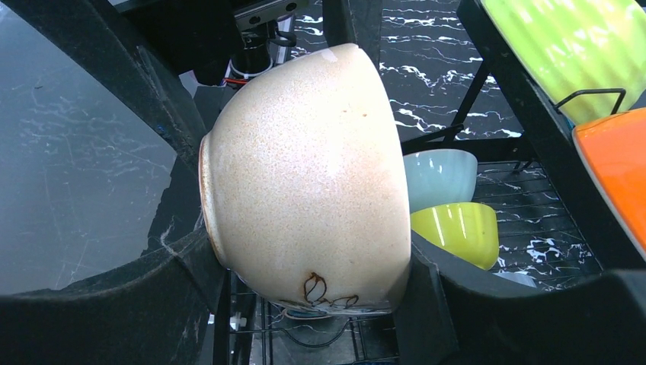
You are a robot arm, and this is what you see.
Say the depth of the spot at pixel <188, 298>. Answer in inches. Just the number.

3.9

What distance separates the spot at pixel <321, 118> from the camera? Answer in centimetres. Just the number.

10.0

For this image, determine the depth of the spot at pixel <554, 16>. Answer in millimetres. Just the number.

166

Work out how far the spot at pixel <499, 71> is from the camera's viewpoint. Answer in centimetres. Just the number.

19.0

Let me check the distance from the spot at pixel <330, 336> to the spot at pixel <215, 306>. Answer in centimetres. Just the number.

23.0

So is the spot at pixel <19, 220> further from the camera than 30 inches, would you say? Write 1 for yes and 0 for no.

0

